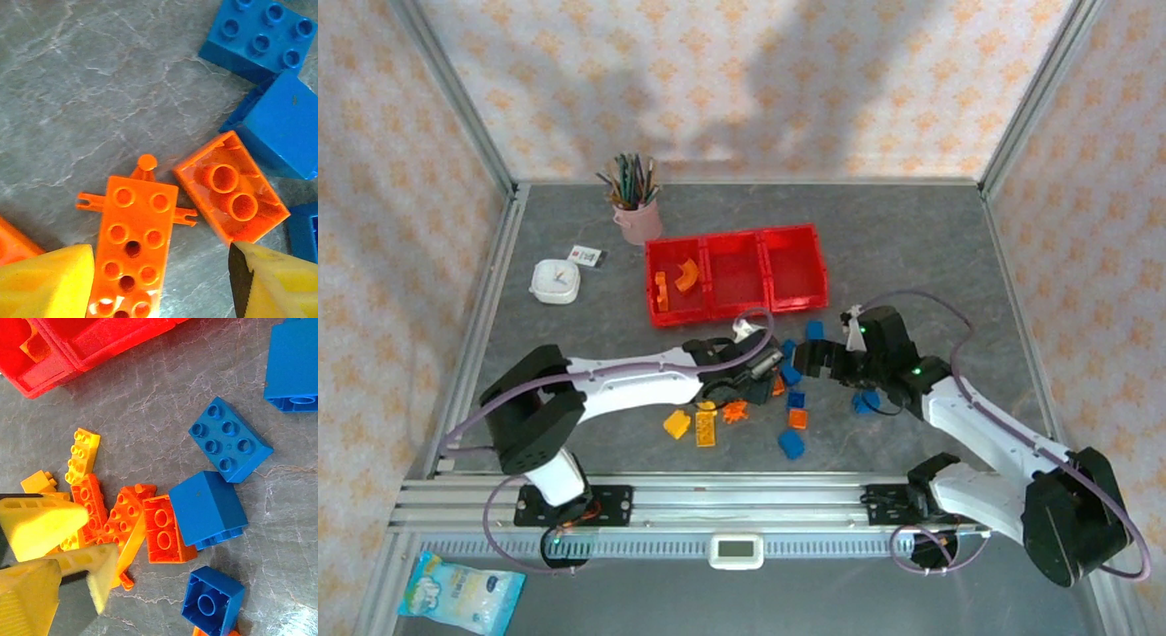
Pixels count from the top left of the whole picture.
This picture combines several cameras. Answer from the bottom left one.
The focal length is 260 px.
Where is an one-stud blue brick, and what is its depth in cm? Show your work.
Position in the image: (212, 603)
Opposite edges: (185, 594), (239, 610)
Size in the image = sqrt((239 - 185)^2 + (610 - 594)^2) = 56 px
Actual size ≈ 3.7 cm
Distance = focal length * actual size / size in the image = 260 * 3.7 / 56 = 17.2 cm
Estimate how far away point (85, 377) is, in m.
0.299
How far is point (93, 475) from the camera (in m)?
0.263
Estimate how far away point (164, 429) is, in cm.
22.0
